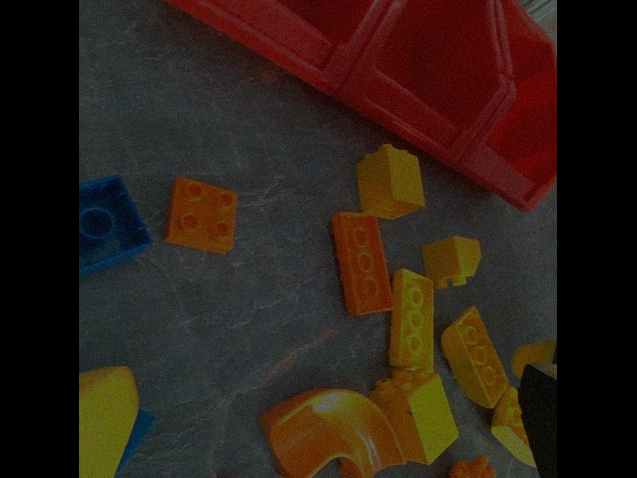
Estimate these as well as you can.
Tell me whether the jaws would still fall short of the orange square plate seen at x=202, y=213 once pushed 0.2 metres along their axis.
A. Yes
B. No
B
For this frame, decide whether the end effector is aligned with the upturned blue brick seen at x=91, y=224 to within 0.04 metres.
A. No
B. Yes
A
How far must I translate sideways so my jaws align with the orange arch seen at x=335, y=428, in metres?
0.006 metres to the right
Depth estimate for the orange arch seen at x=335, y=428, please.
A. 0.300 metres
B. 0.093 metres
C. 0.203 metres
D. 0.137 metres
C
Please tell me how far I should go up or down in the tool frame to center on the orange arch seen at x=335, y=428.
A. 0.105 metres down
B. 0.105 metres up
A
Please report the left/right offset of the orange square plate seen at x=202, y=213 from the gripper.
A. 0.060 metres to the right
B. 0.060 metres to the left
B
